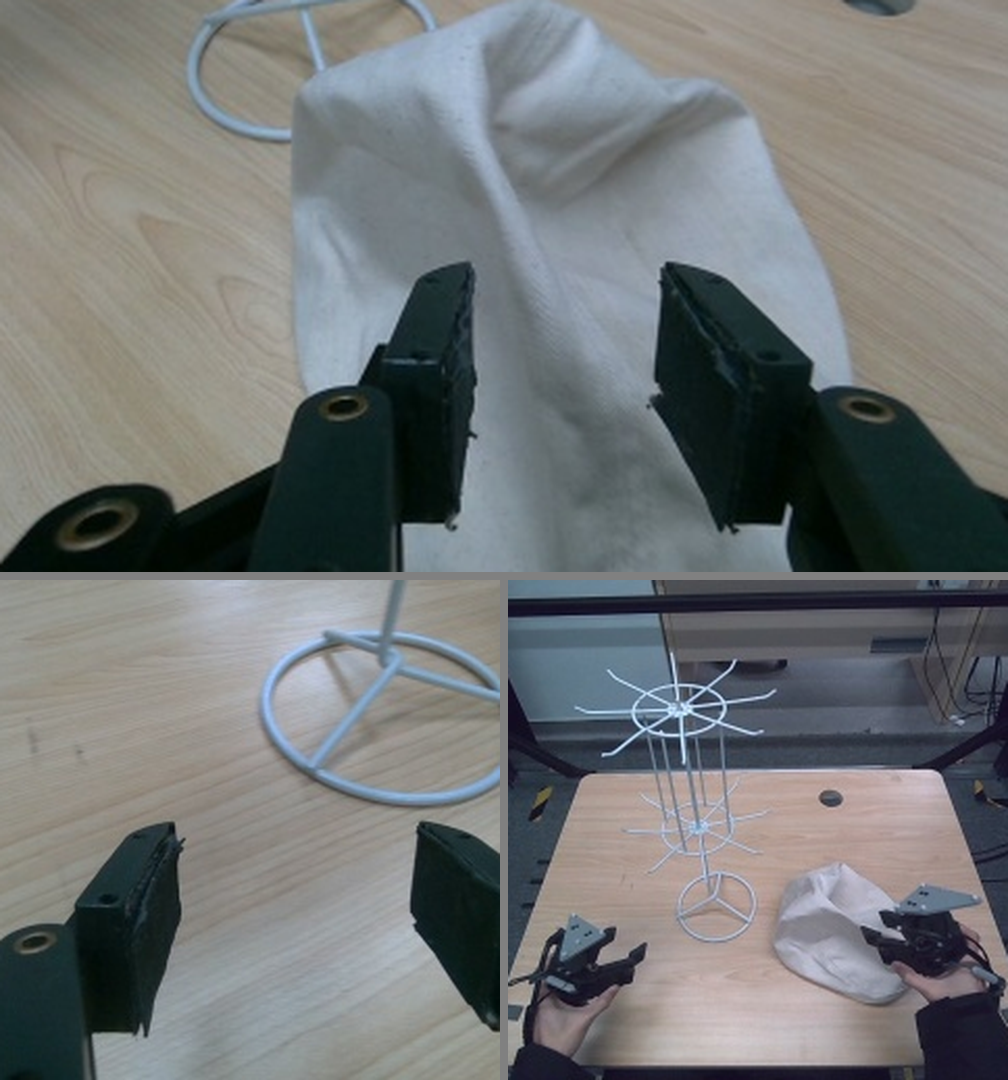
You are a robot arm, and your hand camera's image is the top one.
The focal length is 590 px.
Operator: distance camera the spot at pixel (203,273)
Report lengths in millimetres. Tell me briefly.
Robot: About 253mm from the camera.
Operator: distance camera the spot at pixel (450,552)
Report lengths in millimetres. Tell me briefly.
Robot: About 192mm from the camera.
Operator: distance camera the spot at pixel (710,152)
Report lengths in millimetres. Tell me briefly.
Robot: About 240mm from the camera.
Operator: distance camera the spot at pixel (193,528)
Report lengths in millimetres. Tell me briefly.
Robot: About 62mm from the camera.
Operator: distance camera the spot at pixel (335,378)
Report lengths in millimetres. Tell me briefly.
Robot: About 218mm from the camera.
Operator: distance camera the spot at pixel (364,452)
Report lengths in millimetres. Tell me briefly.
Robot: About 62mm from the camera.
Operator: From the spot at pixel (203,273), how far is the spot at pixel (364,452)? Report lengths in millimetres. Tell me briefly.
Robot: The distance is about 223mm.
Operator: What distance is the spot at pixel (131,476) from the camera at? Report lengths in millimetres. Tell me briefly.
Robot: Approximately 210mm.
